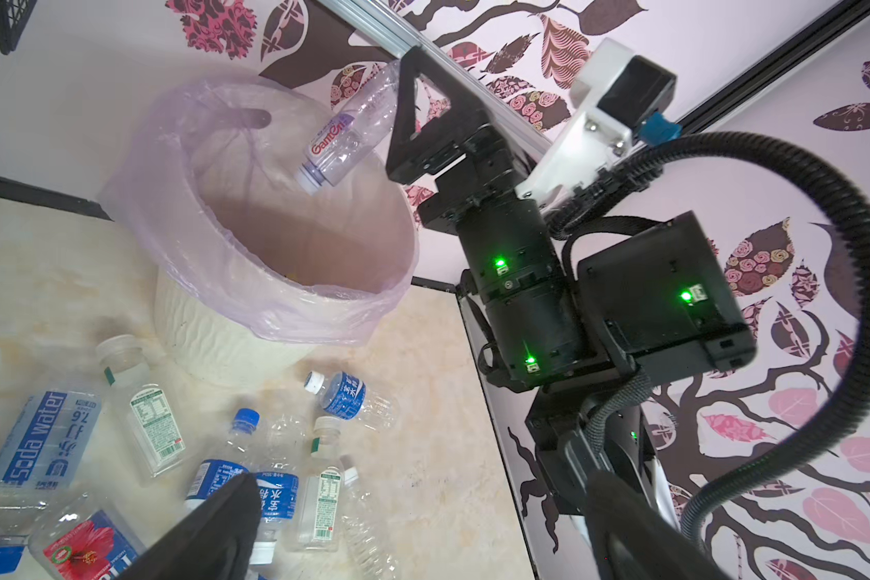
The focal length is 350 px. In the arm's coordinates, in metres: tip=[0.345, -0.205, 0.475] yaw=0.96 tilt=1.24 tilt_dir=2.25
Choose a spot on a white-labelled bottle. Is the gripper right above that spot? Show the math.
White-labelled bottle: at (139, 400)
Going straight down, the gripper lands at: (153, 574)
Gap right in the image ~ -0.080 m
Gap up in the image ~ 0.142 m
Image right, in the arm's axes = (cos(yaw), sin(yaw)) = (cos(0.96), sin(0.96)) = (0.574, 0.819)
Image up, in the arm's axes = (-sin(yaw), cos(yaw)) = (-0.819, 0.574)
Move = gap right * image right + gap up * image up = -0.080 * (0.574, 0.819) + 0.142 * (-0.819, 0.574) = (-0.162, 0.016) m
Target = tip + move = (0.345, -0.205) + (-0.162, 0.016) = (0.183, -0.189) m
Length of the move = sqrt((-0.162)**2 + 0.016**2) = 0.163 m
Lined up (within 0.02 m)? 0.163 >= 0.02, so no
